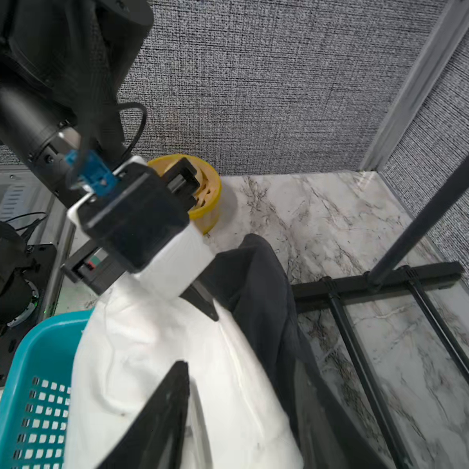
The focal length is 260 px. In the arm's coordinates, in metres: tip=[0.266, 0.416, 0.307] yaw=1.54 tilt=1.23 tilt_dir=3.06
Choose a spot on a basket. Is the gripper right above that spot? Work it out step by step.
Basket: pixel (27, 437)
Going straight down, the gripper lands at: (220, 430)
Gap right in the picture ≈ -0.167 m
Gap up in the picture ≈ 0.005 m (as if seen from straight overhead; perspective puts the point's pixel below the landing spot)
Picture right, in the arm's axes = (cos(yaw), sin(yaw)) = (cos(1.54), sin(1.54)) = (0.031, 1.000)
Picture up, in the arm's axes = (-sin(yaw), cos(yaw)) = (-1.000, 0.031)
Move = gap right * picture right + gap up * picture up = -0.167 * (0.031, 1.000) + 0.005 * (-1.000, 0.031) = (-0.010, -0.167) m
New position = tip + move = (0.266, 0.416) + (-0.010, -0.167) = (0.256, 0.249) m
Distance to move = sqrt((-0.010)^2 + (-0.167)^2) = 0.167 m
Lined up (within 0.02 m)? 0.167 >= 0.02, so no
